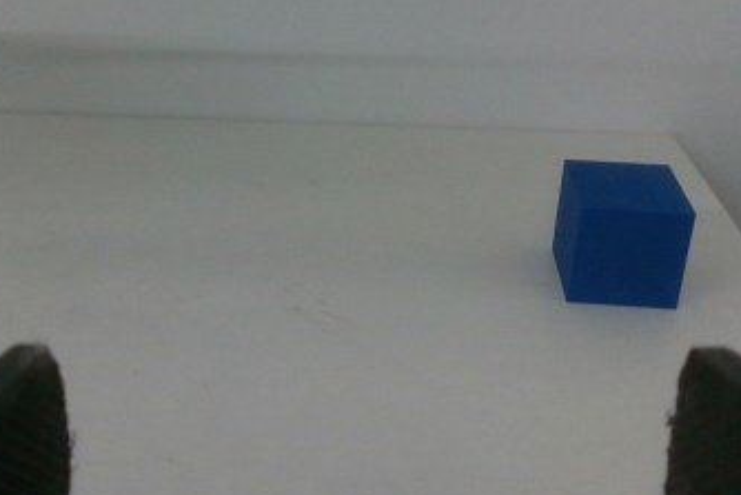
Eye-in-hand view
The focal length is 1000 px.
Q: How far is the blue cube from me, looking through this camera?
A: approx. 46.5 centimeters
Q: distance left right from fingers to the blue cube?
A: right: 13.3 centimeters
